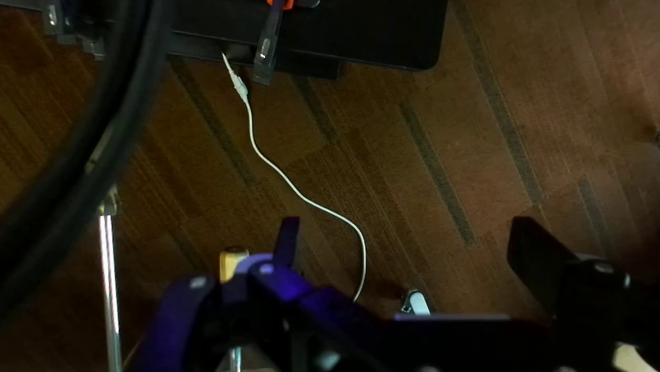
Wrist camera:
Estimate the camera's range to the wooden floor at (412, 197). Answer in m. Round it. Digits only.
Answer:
1.46
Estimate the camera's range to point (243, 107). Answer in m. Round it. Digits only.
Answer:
1.29
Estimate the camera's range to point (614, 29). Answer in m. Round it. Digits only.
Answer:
1.48
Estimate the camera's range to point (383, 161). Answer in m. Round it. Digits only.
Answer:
1.41
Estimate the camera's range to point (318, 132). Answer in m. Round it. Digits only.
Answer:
1.35
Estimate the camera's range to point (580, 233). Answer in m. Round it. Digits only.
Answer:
1.62
